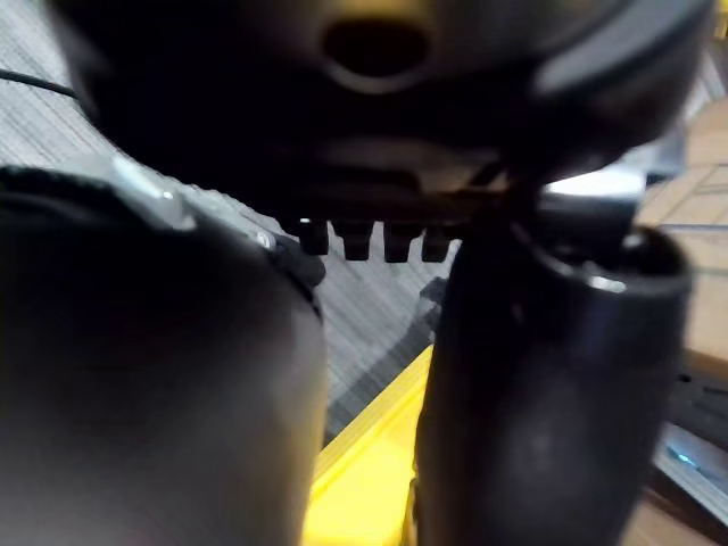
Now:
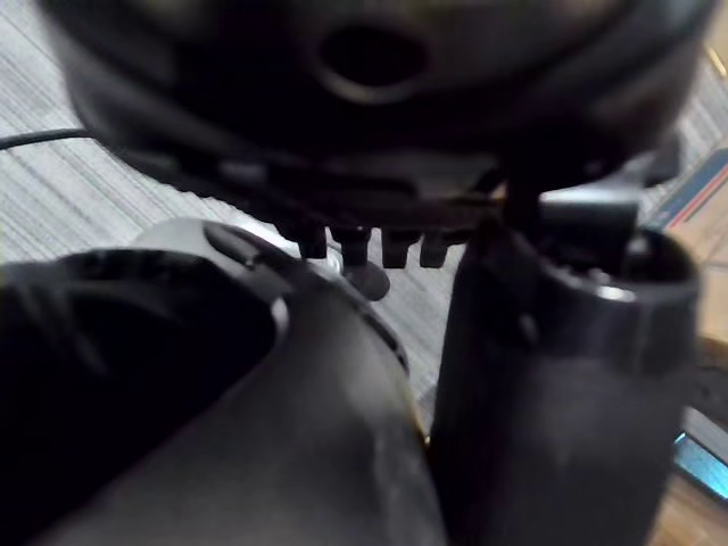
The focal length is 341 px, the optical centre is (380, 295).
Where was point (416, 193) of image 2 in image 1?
on the gripper
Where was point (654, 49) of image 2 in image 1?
on the gripper
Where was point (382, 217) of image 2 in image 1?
on the gripper
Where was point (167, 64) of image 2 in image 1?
moved
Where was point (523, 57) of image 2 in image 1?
on the gripper
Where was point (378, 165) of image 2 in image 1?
on the gripper
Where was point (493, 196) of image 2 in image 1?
on the gripper
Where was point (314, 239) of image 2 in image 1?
on the gripper
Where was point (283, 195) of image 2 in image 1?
on the gripper
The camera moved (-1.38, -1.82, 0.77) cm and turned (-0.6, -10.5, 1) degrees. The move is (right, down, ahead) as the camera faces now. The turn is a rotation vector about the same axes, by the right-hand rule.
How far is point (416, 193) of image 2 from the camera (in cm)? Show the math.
In image 1: it moves with the camera, so can't triangulate
Depth by eye ≈ 6.3 cm
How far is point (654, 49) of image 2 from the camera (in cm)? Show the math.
In image 1: it moves with the camera, so can't triangulate
Depth by eye ≈ 3.9 cm
